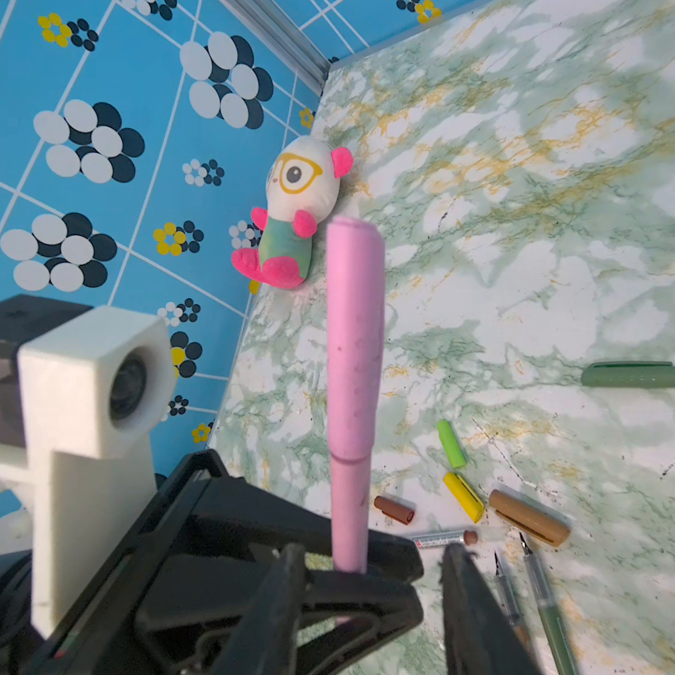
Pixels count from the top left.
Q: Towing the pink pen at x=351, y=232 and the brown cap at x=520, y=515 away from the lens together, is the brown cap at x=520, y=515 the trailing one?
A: No
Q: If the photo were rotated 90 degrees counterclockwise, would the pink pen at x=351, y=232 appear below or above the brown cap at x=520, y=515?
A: Below
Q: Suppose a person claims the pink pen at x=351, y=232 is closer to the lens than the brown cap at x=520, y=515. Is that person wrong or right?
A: Right
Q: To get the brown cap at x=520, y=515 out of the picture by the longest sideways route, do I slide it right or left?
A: Left
